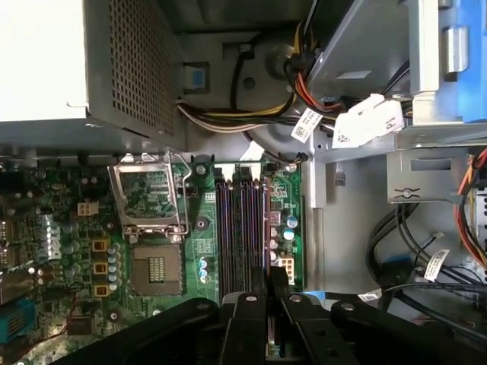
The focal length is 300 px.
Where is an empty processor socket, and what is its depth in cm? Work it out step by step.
Pixel: (156, 266)
Opposite edges: (131, 271), (180, 269)
Apparent size = √((180 − 131)² + (271 − 269)²) = 49 px
Actual size ≈ 4.0 cm
Distance = focal length × actual size ÷ apparent size = 300 × 4.0 ÷ 49 = 24.5 cm
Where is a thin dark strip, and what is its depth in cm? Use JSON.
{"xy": [266, 229], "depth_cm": 24.0}
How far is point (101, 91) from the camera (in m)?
0.11
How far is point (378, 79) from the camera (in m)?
0.19
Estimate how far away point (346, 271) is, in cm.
25.8
